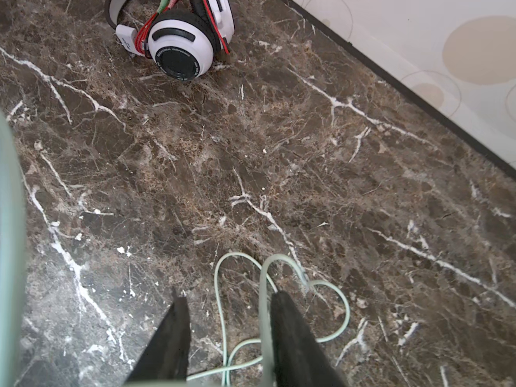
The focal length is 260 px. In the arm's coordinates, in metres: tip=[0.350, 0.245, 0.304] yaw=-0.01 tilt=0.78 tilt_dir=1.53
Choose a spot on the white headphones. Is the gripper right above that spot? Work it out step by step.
White headphones: at (182, 33)
Where the gripper would land: (222, 262)
Gap right in the picture ≈ -0.057 m
Gap up in the picture ≈ 0.280 m
Picture right, in the arm's axes = (cos(yaw), sin(yaw)) = (cos(-0.01), sin(-0.01)) = (1.000, -0.010)
Picture up, in the arm's axes = (-sin(yaw), cos(yaw)) = (0.010, 1.000)
Move = gap right × picture right + gap up × picture up = -0.057 × (1.000, -0.010) + 0.280 × (0.010, 1.000) = (-0.054, 0.281) m
Goal = tip + move = (0.350, 0.245) + (-0.054, 0.281) = (0.296, 0.526) m
Distance to move = √((-0.054)² + 0.281²) = 0.286 m
Lined up (within 0.02 m)? 0.286 ≥ 0.02, so no
